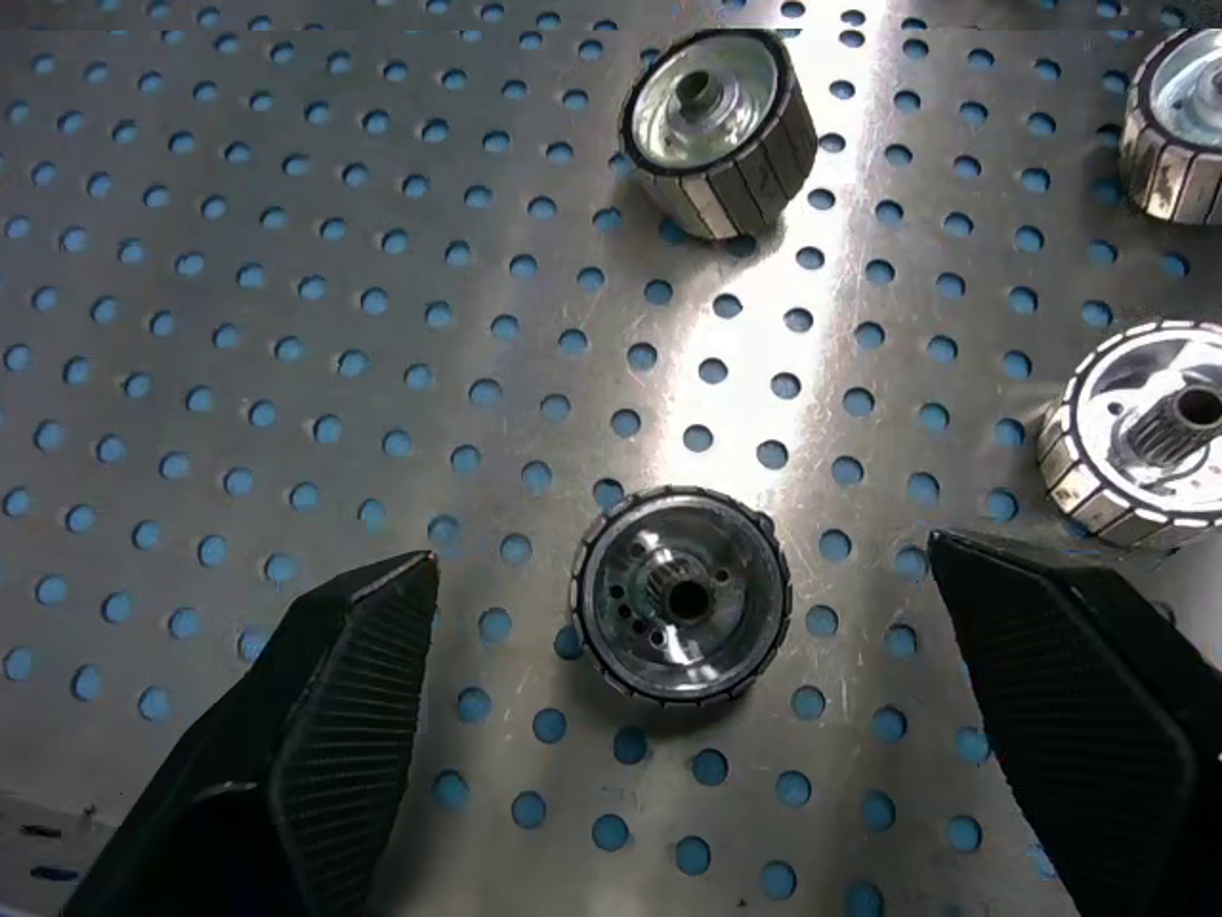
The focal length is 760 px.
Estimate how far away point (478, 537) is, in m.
0.156
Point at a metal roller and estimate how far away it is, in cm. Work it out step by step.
Position in the image: (718, 138)
Edges: (684, 39), (752, 234)
Apparent span = √((752 − 684)² + (234 − 39)²) = 207 px
True span ≈ 4.3 cm
Distance from the camera = focal length × true span / apparent span = 760 × 4.3 / 207 = 15.8 cm
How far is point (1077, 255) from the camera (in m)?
0.163
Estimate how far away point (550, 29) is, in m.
0.191
